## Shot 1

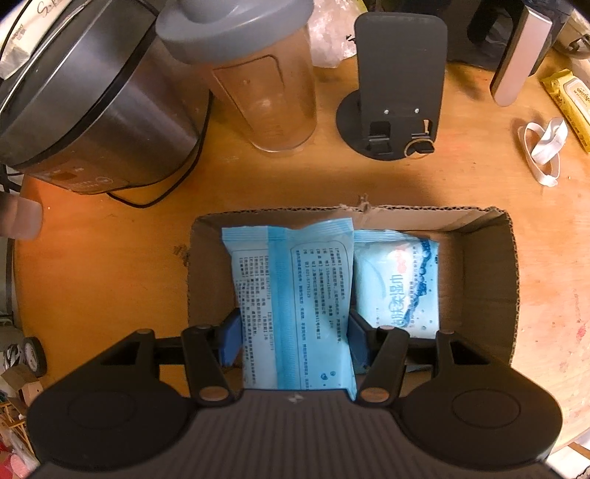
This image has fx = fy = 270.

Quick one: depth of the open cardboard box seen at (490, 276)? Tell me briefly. 16.9 centimetres, roughly.
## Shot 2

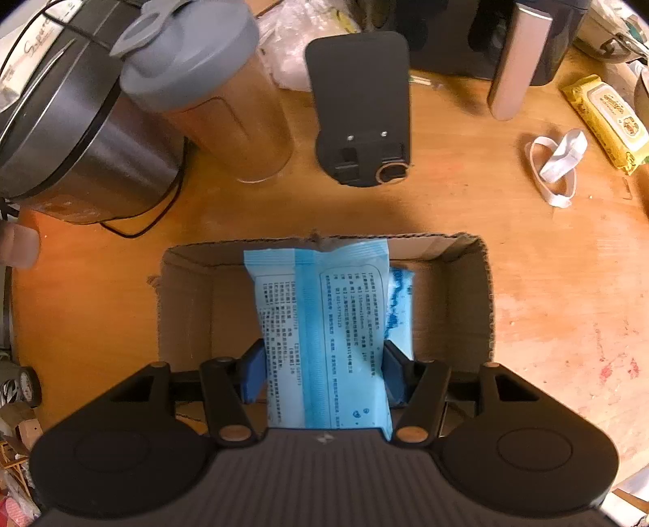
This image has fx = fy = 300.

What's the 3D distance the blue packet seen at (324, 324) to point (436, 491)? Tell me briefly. Around 9.1 centimetres.
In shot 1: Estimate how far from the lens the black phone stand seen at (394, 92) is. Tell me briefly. About 16.2 centimetres from the camera.
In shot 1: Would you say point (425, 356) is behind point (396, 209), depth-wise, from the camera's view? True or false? false
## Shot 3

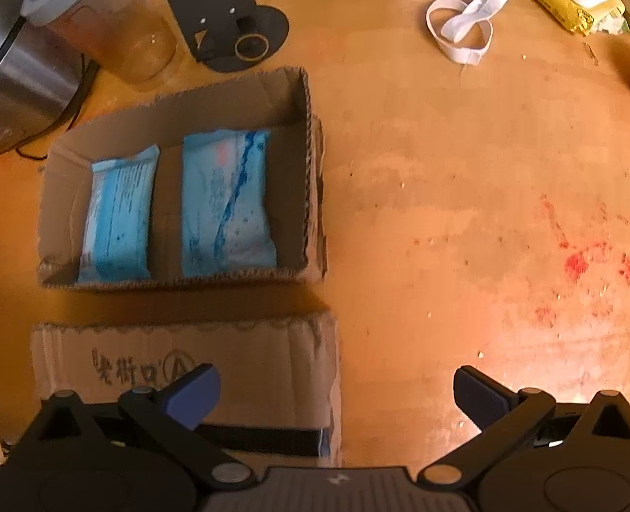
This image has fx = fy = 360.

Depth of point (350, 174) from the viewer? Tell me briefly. About 26.8 centimetres.
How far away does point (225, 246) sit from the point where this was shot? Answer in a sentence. It's 25.3 centimetres away.
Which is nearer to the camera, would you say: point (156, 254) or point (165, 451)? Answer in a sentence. Point (165, 451) sits closer.
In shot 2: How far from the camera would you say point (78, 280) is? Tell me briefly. 30.7 centimetres.
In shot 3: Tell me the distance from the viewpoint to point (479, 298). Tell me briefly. About 24.1 centimetres from the camera.
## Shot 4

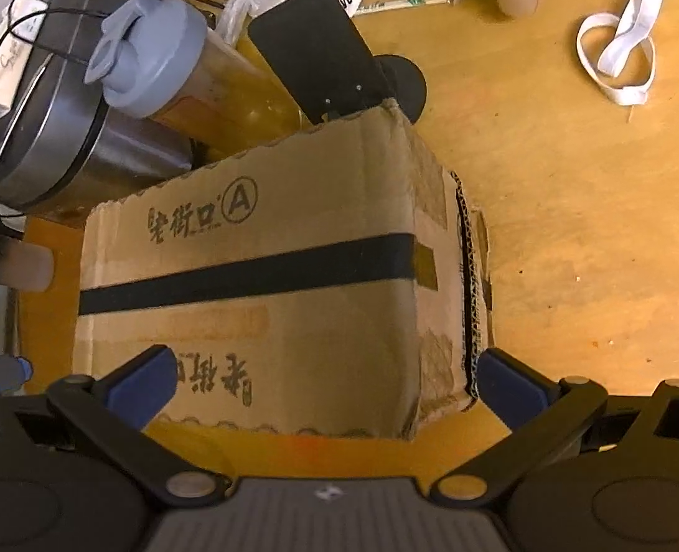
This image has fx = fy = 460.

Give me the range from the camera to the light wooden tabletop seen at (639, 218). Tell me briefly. Close to 25.6 centimetres.
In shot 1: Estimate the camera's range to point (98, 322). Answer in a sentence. The camera is 27.4 centimetres from point (98, 322).
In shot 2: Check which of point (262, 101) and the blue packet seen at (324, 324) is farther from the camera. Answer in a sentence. That would be point (262, 101).
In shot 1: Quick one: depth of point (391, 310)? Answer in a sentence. The camera is 20.5 centimetres from point (391, 310).
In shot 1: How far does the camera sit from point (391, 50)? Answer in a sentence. Point (391, 50) sits about 13.4 centimetres away.
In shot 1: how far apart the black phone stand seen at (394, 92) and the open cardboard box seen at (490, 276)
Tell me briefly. Looks like 15.4 centimetres.
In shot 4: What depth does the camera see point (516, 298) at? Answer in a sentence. It's about 29.3 centimetres away.
